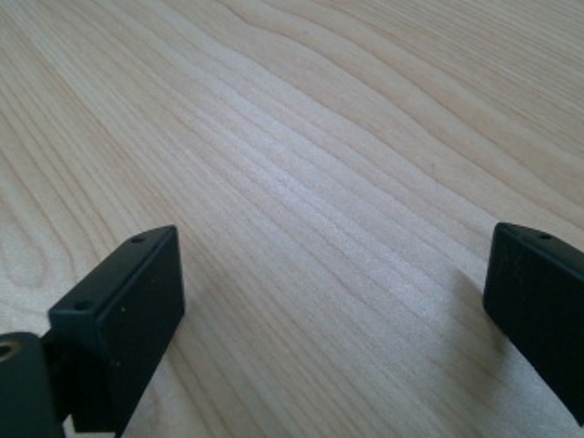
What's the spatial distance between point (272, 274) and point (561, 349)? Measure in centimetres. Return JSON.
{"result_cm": 6.5}
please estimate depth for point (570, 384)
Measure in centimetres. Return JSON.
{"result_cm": 6.5}
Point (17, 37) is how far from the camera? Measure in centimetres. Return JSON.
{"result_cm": 15.6}
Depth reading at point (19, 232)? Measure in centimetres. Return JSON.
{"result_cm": 11.4}
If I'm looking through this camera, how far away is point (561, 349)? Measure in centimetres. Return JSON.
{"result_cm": 6.7}
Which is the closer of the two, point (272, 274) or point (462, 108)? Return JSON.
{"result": "point (272, 274)"}
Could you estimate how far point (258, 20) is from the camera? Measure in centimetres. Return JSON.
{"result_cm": 15.9}
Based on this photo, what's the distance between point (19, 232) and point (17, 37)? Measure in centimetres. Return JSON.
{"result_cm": 9.1}
